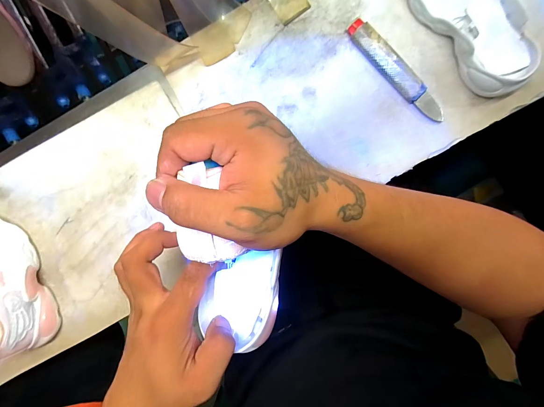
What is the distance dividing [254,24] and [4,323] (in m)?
0.485

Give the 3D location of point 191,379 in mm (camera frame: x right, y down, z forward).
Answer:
(-62, 135, 208)

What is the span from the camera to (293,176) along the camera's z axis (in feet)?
0.528

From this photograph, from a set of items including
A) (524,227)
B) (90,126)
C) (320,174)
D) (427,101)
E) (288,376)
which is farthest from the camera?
(90,126)

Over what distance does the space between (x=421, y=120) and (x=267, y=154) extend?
284 millimetres

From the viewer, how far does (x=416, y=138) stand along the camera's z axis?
1.149 ft

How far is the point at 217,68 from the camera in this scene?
0.363 meters

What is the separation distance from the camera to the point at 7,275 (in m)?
0.348

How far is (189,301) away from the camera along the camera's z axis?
0.725ft

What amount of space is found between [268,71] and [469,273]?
31.5 cm

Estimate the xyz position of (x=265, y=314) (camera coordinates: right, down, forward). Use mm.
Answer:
(-6, 98, 240)

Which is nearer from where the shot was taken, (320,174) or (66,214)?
(320,174)

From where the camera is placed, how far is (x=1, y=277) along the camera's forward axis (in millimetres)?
343

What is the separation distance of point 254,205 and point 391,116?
283 millimetres

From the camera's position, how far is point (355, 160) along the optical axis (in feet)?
1.183

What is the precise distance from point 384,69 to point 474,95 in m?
0.116

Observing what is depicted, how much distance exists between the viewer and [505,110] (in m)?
0.343

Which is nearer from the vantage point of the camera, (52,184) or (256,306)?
(256,306)

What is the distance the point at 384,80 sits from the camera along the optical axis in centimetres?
34.6

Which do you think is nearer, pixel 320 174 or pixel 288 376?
pixel 320 174

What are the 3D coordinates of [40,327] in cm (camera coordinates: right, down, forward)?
(-30.6, 16.5, 36.1)

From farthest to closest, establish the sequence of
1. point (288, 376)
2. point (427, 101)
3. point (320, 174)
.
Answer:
point (427, 101) → point (288, 376) → point (320, 174)

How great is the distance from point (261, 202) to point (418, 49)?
336mm
